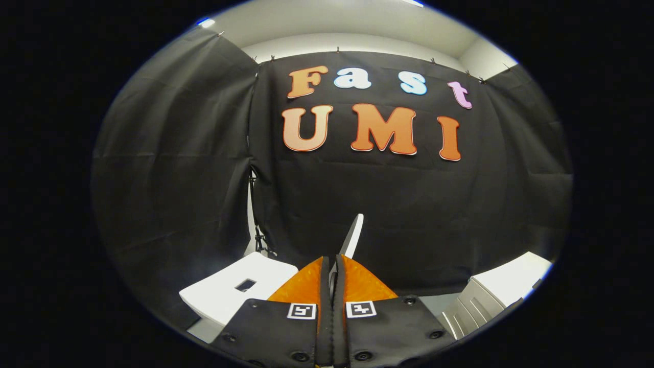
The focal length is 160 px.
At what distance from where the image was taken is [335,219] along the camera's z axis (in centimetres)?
105.6

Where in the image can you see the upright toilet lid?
(353,235)

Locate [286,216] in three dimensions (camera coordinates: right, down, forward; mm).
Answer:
(-339, 260, 1196)

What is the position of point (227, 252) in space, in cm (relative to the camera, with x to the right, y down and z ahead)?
(-83.9, 60.7, 102.4)

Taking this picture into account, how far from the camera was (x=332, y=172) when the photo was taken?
102.0 centimetres

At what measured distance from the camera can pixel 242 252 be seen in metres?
1.24

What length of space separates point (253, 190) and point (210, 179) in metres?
0.47

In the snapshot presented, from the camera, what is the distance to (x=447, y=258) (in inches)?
33.84

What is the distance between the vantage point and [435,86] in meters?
0.74

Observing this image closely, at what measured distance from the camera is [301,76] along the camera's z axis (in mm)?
990

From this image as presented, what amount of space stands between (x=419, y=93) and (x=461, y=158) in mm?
556

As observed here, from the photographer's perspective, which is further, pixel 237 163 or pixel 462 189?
pixel 237 163

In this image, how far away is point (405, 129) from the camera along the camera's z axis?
2.806 feet

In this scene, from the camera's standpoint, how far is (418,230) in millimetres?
906

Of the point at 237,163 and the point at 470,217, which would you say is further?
the point at 237,163

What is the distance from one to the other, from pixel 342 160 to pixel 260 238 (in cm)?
121.6

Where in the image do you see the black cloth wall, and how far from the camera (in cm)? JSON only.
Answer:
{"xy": [409, 213], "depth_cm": 91.5}

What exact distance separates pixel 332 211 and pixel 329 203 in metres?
0.06
